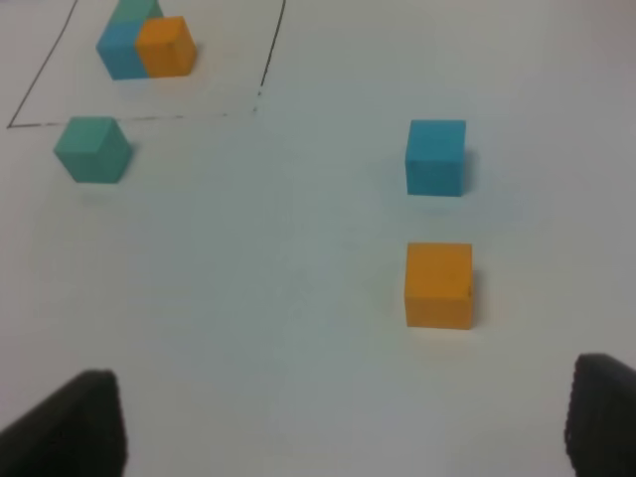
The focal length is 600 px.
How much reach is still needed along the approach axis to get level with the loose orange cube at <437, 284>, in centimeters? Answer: 21.7 centimeters.
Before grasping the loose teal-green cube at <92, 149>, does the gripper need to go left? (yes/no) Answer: Yes.
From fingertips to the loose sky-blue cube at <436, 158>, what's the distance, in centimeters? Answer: 31.0 centimeters.
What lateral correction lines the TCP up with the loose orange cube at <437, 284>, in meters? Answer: Right 0.068 meters.
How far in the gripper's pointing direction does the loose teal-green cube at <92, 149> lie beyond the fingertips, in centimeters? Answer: 35.7 centimeters.
